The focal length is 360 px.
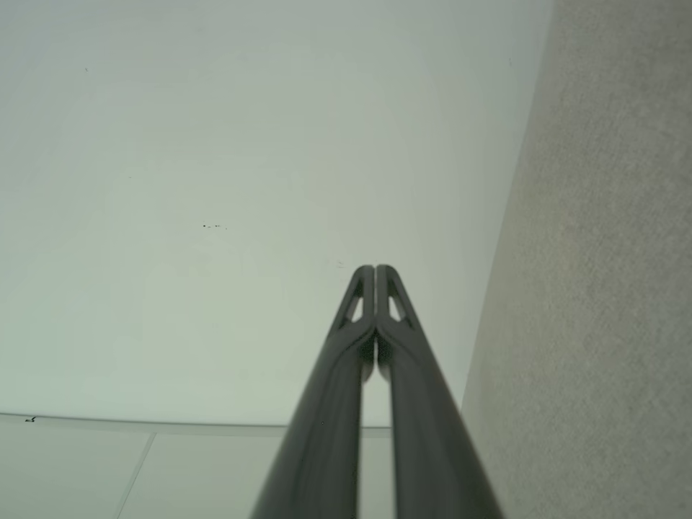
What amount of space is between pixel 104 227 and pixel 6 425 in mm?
671

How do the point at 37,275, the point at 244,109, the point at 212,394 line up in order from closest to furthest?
the point at 244,109, the point at 37,275, the point at 212,394

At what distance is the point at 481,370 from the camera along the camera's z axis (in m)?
0.450

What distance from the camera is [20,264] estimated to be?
0.730m

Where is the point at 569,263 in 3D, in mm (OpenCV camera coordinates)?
(153, 3, 229)

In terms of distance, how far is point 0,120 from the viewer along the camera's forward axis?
0.586 meters

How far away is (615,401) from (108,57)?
0.739 metres

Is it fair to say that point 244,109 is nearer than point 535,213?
No

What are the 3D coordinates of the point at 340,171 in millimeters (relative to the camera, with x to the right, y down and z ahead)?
(-9, -156, 618)

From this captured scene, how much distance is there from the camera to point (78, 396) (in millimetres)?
943

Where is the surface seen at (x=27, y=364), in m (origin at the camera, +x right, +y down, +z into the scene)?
(-0.786, 0.259, 0.892)

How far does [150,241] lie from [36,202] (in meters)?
0.211

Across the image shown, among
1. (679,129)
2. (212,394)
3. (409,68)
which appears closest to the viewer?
(679,129)

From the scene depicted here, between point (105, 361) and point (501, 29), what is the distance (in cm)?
104.7

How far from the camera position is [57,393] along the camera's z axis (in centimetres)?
95.2

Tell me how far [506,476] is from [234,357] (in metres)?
0.629

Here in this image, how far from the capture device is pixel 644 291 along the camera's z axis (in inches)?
6.42

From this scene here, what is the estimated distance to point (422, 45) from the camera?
0.501 m

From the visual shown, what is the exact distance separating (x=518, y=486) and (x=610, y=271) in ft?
0.798

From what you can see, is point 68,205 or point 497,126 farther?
point 68,205

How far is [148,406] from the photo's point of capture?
3.053 feet

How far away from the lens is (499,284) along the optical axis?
0.384m

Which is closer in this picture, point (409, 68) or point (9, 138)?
point (409, 68)
